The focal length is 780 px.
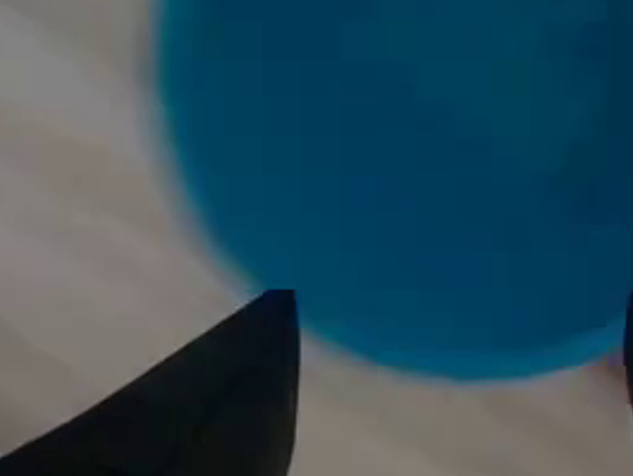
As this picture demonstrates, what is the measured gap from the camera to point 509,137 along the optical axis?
0.239 meters

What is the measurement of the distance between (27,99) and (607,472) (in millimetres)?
230

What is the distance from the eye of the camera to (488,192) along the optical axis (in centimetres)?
23.3

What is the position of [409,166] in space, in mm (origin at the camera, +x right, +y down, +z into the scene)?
(29, -22, 234)

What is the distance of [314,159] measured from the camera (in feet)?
0.711

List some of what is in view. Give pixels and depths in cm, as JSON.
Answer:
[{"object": "blue bowl", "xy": [471, 65], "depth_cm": 23.9}]

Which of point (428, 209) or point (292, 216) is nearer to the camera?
point (292, 216)

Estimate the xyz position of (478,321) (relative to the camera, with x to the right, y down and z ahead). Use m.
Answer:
(0.042, 0.021, 0.199)

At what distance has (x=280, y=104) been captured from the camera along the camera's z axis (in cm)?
21.2

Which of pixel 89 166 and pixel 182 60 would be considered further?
pixel 89 166

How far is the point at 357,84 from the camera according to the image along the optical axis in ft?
0.772

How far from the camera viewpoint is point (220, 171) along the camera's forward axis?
0.631 ft

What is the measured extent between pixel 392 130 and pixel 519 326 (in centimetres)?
7.4

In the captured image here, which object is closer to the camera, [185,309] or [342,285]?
[342,285]

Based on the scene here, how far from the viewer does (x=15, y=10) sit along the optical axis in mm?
249

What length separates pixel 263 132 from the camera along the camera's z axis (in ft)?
0.672

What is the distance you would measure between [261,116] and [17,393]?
0.137m

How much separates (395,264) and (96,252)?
106 mm
